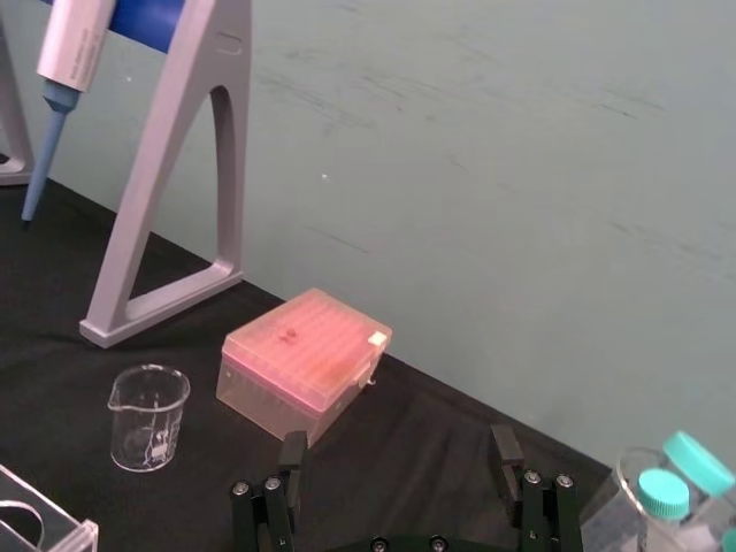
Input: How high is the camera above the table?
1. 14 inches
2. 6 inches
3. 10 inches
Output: 3. 10 inches
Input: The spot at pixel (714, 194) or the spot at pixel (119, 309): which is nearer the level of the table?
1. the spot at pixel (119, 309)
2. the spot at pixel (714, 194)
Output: 1. the spot at pixel (119, 309)
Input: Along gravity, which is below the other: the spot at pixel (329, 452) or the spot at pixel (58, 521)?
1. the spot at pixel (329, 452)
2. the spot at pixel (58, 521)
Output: 1. the spot at pixel (329, 452)
